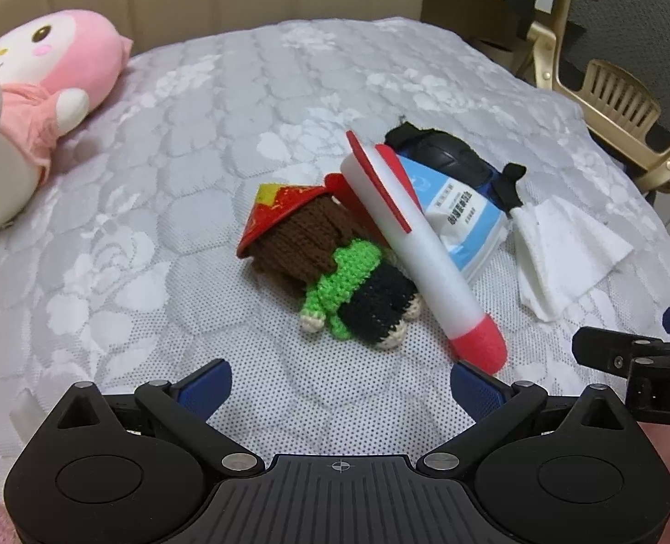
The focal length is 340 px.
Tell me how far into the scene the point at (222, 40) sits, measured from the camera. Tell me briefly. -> The scene depth at the point at (222, 40) is 56.0 centimeters.
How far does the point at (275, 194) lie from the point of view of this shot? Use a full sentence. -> The distance from the camera to the point at (275, 194) is 21.3 centimeters.
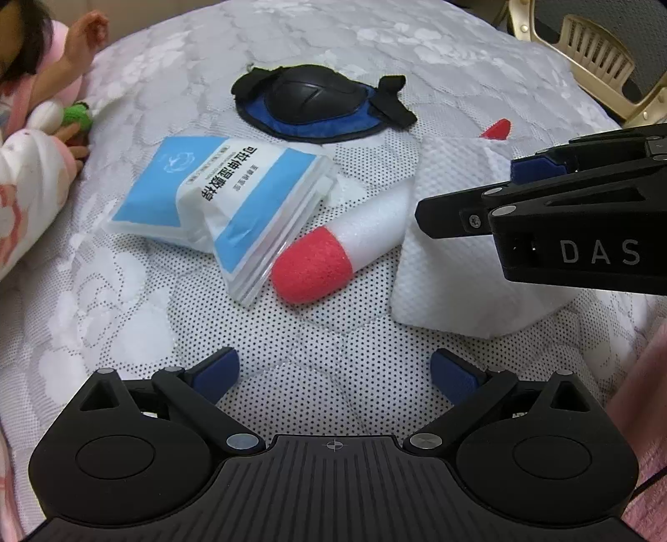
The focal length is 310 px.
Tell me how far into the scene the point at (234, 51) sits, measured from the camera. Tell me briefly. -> The scene depth at the point at (234, 51) is 29.4 centimeters.
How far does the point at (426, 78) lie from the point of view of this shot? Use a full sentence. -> The distance from the camera to the point at (426, 78) is 26.4 centimeters.
